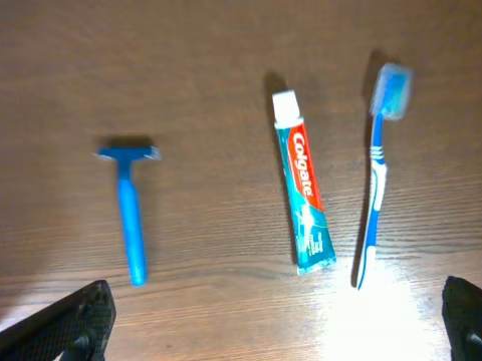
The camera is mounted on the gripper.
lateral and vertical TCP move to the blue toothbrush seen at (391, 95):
Right: 4 inches, up: 1 inch.
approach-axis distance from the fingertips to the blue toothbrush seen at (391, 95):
7 inches.
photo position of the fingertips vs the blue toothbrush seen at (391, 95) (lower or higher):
Lower.
